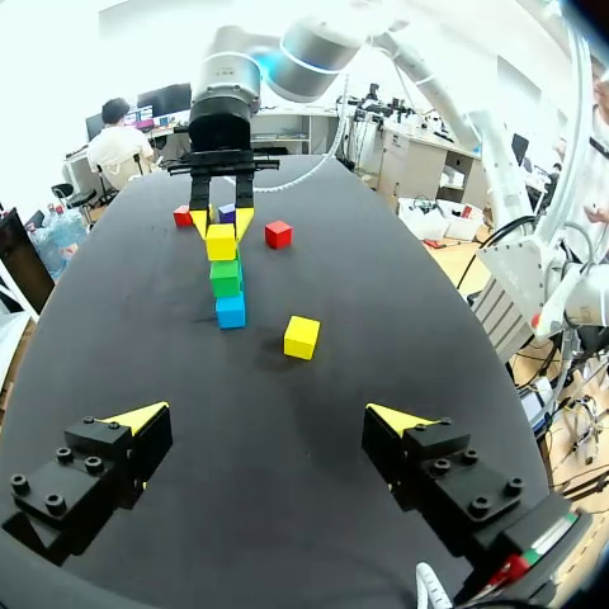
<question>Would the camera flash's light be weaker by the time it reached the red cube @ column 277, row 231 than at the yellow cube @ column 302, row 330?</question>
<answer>yes</answer>
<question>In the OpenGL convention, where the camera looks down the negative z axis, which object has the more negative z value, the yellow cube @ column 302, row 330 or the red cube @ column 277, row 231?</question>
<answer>the red cube</answer>
